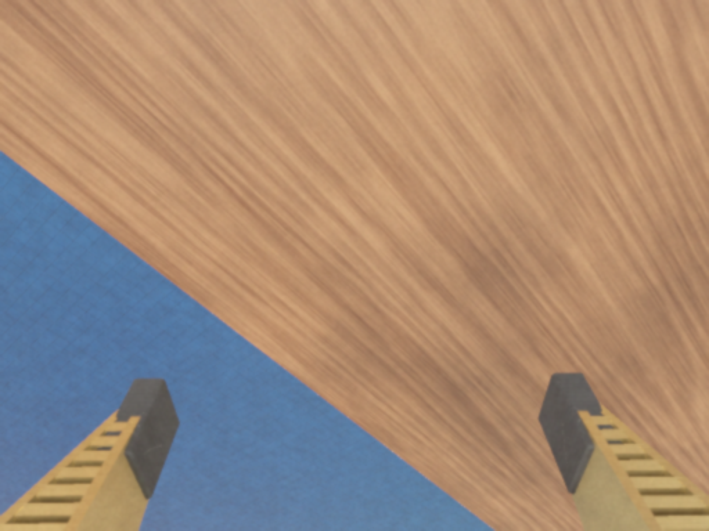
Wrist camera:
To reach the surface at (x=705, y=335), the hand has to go right.
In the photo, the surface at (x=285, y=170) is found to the left of the gripper.
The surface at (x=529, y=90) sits 193 millimeters from the gripper's fingertips.
